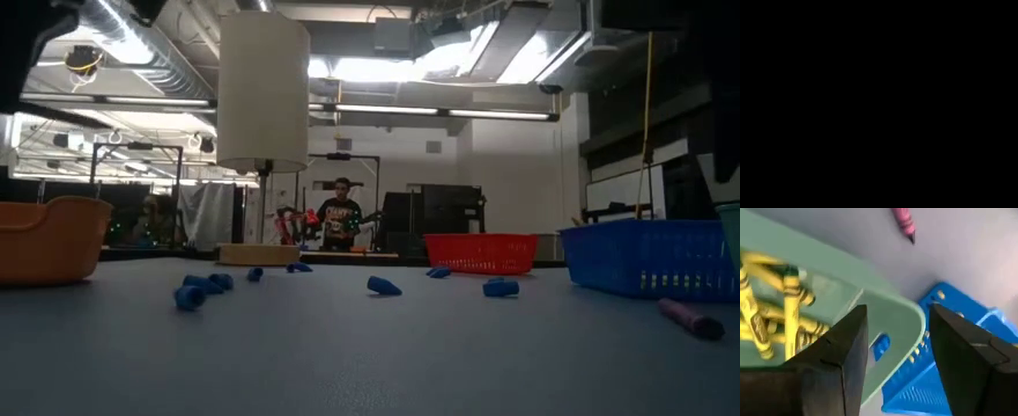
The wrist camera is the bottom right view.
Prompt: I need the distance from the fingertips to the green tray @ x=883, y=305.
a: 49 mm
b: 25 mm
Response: a

